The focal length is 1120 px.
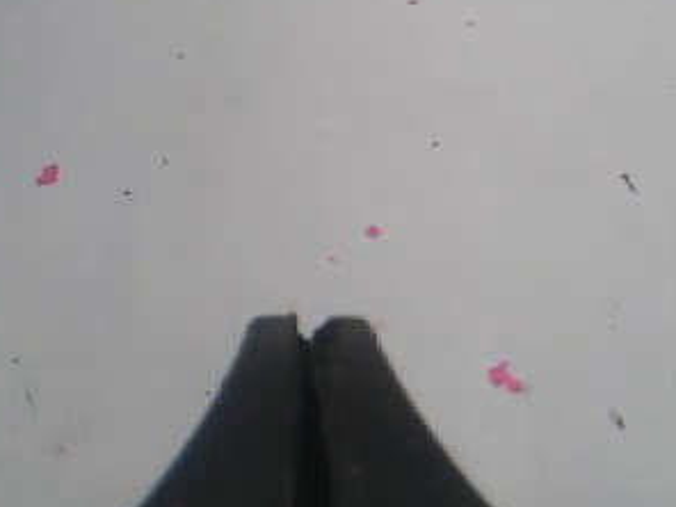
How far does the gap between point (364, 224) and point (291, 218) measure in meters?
0.021

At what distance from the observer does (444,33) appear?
14.50 inches

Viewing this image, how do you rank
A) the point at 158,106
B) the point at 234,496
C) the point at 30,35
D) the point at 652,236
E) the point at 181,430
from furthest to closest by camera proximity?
the point at 30,35 → the point at 158,106 → the point at 652,236 → the point at 181,430 → the point at 234,496

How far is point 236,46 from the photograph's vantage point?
0.369 m

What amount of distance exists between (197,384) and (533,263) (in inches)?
3.70

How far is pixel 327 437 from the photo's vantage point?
9.3 cm

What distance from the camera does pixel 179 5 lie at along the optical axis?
0.385m

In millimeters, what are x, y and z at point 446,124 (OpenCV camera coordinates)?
(33, -39, 341)

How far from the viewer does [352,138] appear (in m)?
0.338

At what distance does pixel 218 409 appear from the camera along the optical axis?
0.319 ft

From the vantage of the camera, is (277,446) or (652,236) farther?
(652,236)

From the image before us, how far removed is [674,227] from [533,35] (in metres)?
0.088

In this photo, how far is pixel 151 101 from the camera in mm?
353

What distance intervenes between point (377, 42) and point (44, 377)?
154mm

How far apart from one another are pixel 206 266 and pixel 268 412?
8.48 inches

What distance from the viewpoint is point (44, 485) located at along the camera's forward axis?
10.65 inches

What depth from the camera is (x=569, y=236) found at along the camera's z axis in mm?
311

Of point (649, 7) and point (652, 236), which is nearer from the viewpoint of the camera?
point (652, 236)

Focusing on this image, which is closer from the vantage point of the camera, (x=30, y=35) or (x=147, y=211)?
(x=147, y=211)

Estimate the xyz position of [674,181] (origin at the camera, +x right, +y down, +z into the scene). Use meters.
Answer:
(0.095, -0.021, 0.323)

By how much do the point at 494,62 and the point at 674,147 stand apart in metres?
0.062

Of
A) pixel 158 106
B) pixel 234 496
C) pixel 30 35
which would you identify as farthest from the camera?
pixel 30 35

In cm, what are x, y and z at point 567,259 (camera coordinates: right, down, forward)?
(6.1, 0.1, 30.6)
